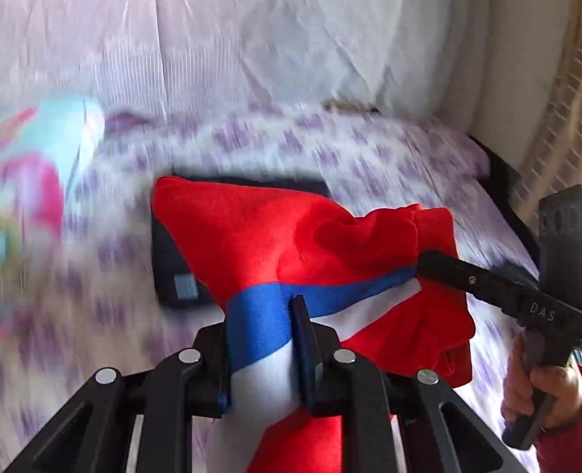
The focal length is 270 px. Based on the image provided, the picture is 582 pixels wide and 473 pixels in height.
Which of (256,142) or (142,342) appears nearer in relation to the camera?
(142,342)

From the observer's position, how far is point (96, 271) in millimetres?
278

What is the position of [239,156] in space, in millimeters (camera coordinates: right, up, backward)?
(-90, 141, -463)

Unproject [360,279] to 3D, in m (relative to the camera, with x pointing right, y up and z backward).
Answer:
(0.041, -0.025, -0.155)

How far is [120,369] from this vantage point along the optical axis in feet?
0.688

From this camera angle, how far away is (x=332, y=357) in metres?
0.077

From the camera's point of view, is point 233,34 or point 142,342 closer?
point 142,342

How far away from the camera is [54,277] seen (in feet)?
0.796

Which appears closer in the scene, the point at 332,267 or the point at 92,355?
the point at 332,267

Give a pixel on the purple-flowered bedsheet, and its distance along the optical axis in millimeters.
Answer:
(379,158), 563 millimeters

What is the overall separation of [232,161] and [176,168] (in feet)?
0.323

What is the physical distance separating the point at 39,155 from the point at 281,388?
41.2 cm

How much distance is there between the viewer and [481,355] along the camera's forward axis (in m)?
0.315

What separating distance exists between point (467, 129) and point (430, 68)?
0.289 meters

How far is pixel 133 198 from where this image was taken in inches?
14.95

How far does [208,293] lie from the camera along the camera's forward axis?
0.286 metres

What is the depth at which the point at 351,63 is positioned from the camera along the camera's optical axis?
46.8cm

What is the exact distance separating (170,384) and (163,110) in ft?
1.811
